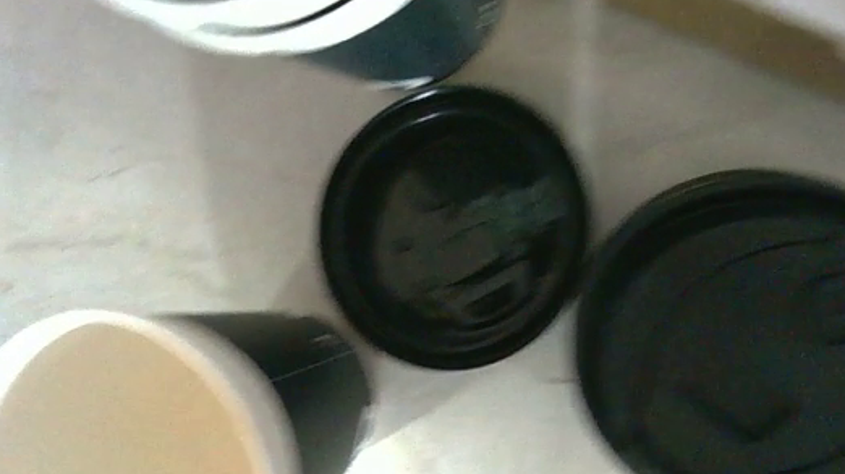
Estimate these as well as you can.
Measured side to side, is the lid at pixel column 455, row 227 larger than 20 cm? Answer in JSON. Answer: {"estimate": false}
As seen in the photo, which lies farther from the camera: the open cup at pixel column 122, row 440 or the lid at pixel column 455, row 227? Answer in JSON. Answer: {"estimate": "lid"}
